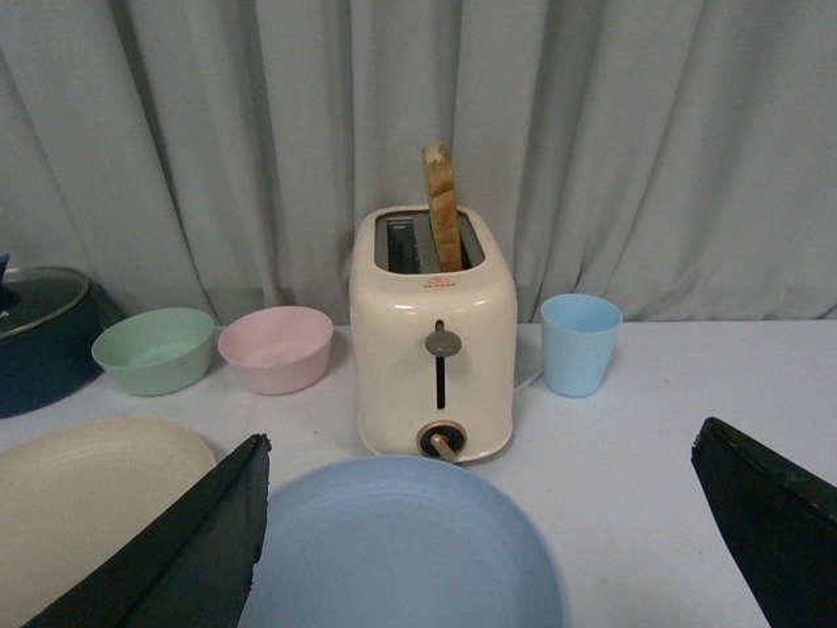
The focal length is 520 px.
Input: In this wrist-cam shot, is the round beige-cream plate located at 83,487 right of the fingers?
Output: no
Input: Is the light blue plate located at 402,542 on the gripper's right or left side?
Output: left
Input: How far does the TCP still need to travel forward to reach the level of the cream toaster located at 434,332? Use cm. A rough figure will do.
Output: 23 centimetres
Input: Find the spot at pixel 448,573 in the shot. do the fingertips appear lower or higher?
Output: higher
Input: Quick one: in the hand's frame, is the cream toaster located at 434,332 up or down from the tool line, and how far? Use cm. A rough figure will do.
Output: down by 11 centimetres
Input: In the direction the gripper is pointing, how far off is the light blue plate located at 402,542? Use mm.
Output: 165 millimetres
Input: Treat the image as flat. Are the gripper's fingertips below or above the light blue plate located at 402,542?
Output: above
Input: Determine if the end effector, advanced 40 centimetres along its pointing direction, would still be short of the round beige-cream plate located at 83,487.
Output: no
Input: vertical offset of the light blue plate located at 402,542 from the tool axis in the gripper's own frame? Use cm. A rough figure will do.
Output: down by 25 centimetres
